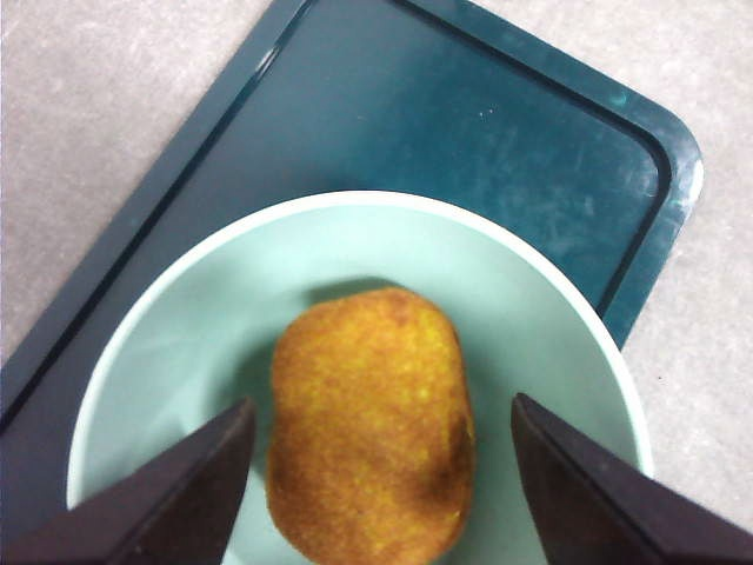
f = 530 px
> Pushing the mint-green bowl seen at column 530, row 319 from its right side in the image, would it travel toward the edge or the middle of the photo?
The middle
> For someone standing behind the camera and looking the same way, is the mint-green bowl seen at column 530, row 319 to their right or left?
Right
